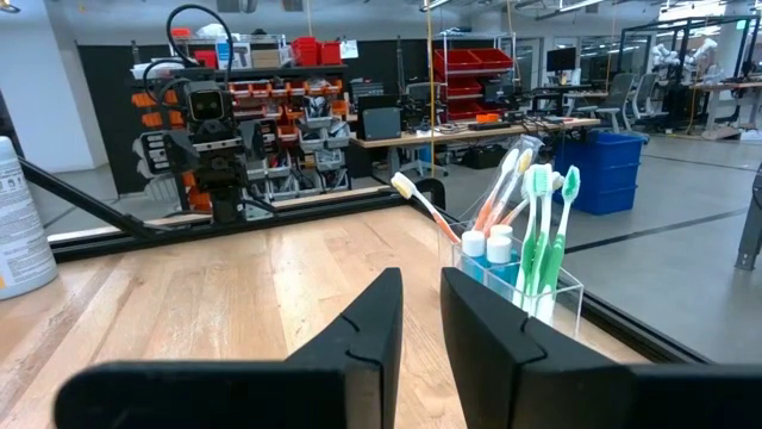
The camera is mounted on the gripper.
Operator: Is the pointing axis of your fingers within 5 centimeters of the brush located at column 403, row 185? Return JSON.
Robot: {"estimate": false}
Operator: How far left/right must the TCP travel to sit in line with the green-bristled toothbrush located at column 569, row 191, in centimetres? Return JSON. Use signs: + is left.
Robot: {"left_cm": -17.0}
Operator: Advance the TCP 13 centimeters along its approach direction: would it remain short of the green-bristled toothbrush located at column 569, row 191? Return JSON.
Robot: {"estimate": true}
Operator: How far forward, along the gripper's axis, is the brush located at column 403, row 185 from the tips of the jaws, in centimetres? Return JSON.
Robot: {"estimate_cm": 34.6}
